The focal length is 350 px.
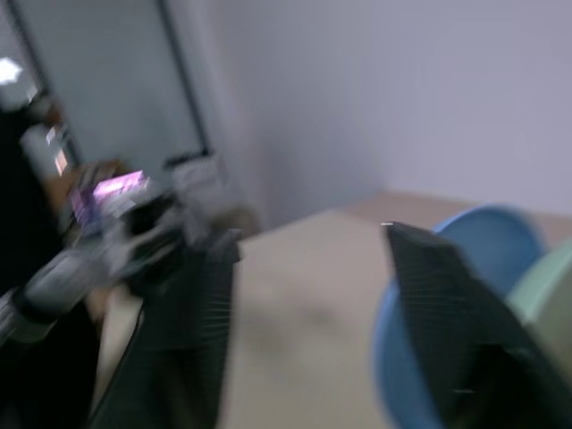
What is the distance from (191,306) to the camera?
0.223 feet

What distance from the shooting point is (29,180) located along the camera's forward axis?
35.11 inches

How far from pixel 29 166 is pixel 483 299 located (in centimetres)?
109.0

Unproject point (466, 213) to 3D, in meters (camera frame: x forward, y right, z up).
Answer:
(0.227, 0.120, 0.001)

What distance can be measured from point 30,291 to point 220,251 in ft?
1.420

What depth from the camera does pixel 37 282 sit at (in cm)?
40.4

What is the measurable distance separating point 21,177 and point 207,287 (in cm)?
103.1

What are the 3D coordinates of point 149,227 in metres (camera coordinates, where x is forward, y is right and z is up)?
(0.358, -0.134, -0.014)

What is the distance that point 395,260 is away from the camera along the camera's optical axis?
97mm

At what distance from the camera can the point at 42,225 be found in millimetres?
892

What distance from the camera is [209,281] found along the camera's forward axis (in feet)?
0.243

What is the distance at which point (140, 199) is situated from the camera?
35.1 cm

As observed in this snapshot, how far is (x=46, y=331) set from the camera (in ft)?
1.416

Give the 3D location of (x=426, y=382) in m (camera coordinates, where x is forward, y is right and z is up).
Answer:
(0.077, 0.032, -0.037)

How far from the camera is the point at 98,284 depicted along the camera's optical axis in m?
0.414

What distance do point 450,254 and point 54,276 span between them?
443 millimetres
